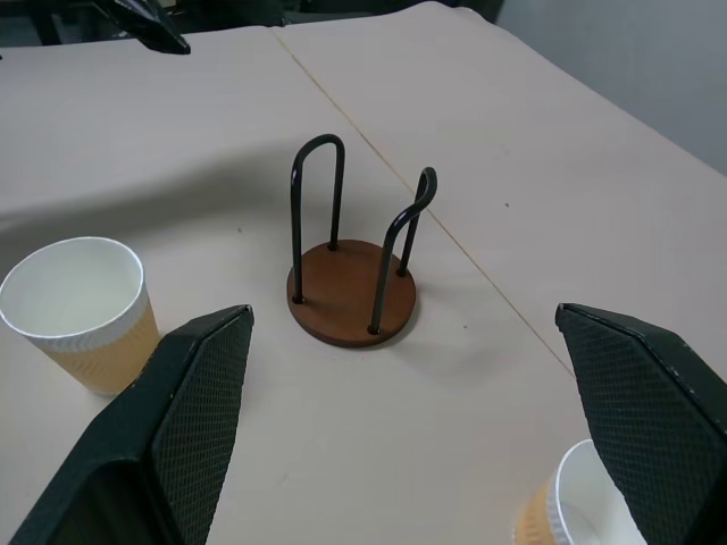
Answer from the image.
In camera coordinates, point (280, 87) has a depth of 57.7 cm.
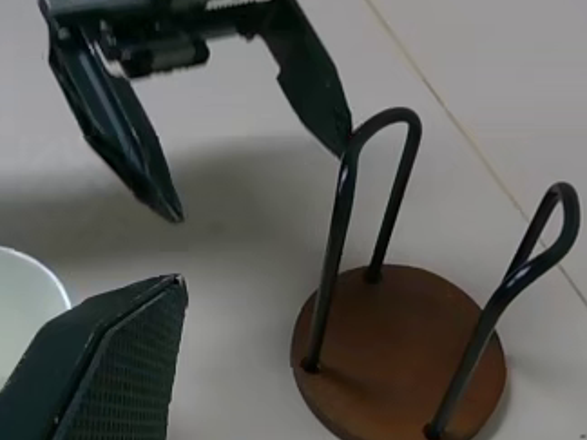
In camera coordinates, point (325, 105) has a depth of 28.4 cm.
